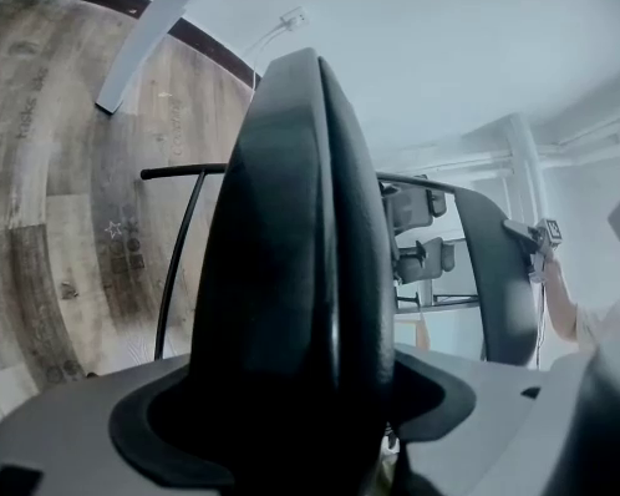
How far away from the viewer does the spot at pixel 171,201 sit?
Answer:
402mm
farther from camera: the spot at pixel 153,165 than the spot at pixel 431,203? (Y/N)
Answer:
N
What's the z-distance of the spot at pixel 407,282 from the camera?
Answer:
2008mm
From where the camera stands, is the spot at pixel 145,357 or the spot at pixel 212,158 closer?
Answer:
the spot at pixel 145,357
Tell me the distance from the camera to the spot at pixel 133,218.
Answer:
311mm
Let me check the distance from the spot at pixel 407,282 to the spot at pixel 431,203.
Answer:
894mm
